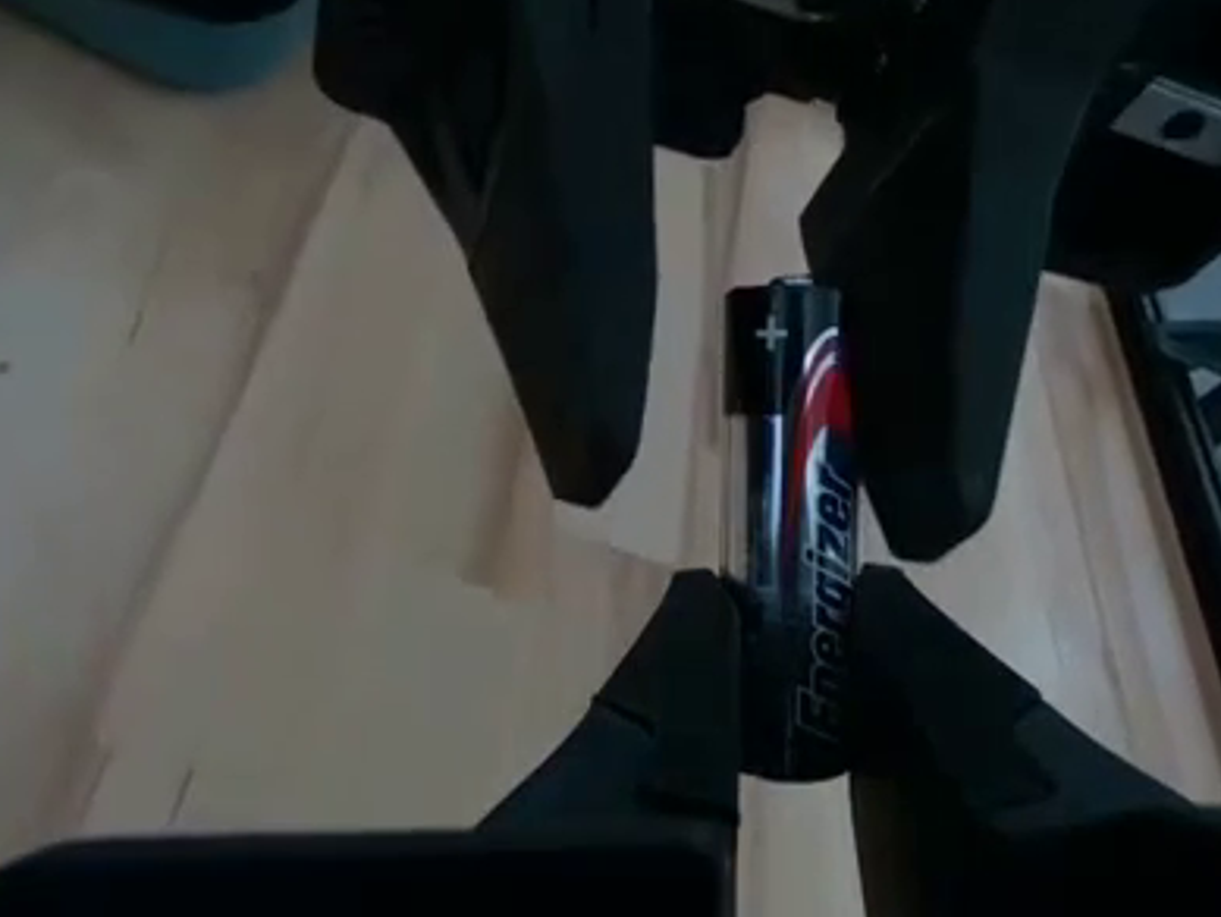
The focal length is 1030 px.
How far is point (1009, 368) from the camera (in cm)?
9.9
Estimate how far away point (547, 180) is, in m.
0.09
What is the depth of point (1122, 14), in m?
0.12
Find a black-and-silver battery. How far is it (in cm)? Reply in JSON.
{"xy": [792, 453], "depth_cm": 9.9}
